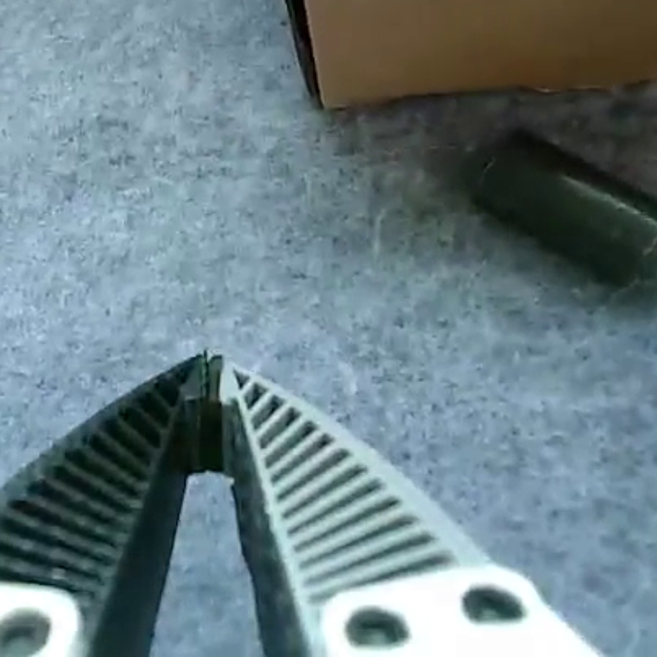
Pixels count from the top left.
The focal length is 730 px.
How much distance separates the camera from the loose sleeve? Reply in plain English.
The loose sleeve sits about 14.2 centimetres away.
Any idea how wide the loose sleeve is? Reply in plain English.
1.8 centimetres
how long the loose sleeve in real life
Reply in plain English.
4.2 centimetres or so.
